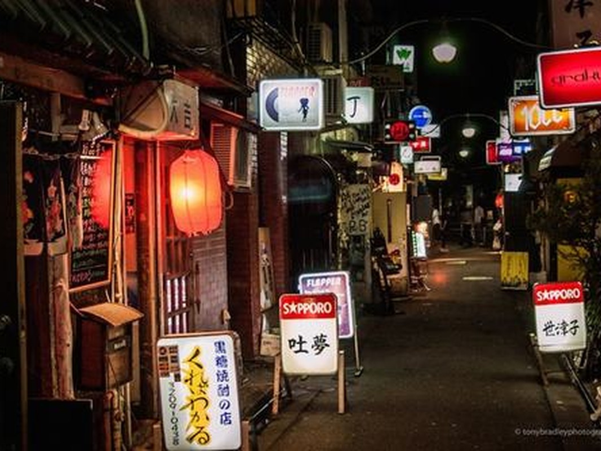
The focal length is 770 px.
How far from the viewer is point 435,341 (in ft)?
58.0

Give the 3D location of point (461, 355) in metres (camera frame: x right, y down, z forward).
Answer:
(3.33, 2.70, 15.95)

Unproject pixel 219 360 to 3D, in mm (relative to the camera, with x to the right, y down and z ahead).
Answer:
(-799, 1329, 7602)

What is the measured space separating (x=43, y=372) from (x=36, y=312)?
0.64 metres

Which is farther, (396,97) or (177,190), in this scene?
(396,97)

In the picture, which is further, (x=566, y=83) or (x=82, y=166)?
(x=566, y=83)

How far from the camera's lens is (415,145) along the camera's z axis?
40228mm

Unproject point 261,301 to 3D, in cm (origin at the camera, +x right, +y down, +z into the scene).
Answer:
(-80, 154, 1572)

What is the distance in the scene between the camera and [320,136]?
2135cm

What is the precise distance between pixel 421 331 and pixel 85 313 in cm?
1204

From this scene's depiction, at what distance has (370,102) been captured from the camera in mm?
21755

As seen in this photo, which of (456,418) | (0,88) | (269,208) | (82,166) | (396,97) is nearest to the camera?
(0,88)

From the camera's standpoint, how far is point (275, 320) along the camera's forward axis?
16854 mm

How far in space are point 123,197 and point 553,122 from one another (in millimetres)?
14868

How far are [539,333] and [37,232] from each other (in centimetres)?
844

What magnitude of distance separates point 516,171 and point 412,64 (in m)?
9.74

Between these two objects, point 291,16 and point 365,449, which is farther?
point 291,16

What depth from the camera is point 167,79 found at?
898cm

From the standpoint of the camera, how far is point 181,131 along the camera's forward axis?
31.2 ft

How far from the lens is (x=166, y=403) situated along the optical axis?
7555 mm

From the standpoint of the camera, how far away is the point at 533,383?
13177 mm

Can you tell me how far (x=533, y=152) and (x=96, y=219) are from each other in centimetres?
2697

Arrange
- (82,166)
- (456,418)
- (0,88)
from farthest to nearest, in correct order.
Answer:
(456,418)
(82,166)
(0,88)
